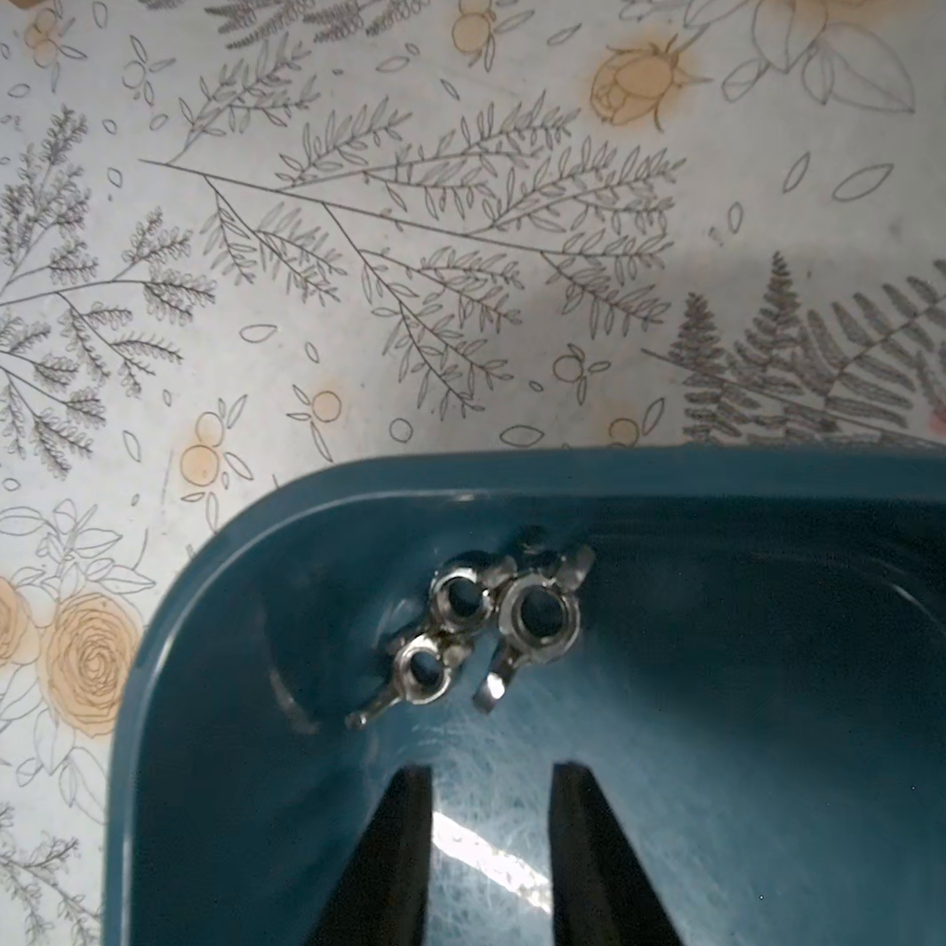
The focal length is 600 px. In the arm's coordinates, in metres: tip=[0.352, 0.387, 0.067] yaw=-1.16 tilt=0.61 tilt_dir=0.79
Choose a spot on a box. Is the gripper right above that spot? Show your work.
Box: at (938, 709)
Going straight down, the gripper lands at: (542, 710)
Gap right in the image ≈ 0.080 m
Gap up in the image ≈ 0.006 m
Image right, in the arm's axes = (cos(yaw), sin(yaw)) = (cos(-1.16), sin(-1.16)) = (0.399, -0.917)
Image up, in the arm's axes = (-sin(yaw), cos(yaw)) = (0.917, 0.399)
Move = gap right * image right + gap up * image up = 0.080 * (0.399, -0.917) + 0.006 * (0.917, 0.399) = (0.037, -0.071) m
Target = tip + move = (0.352, 0.387) + (0.037, -0.071) = (0.389, 0.316) m
Distance to move = sqrt(0.037^2 + (-0.071)^2) = 0.080 m
Lined up (within 0.02 m)? 0.080 >= 0.02, so no
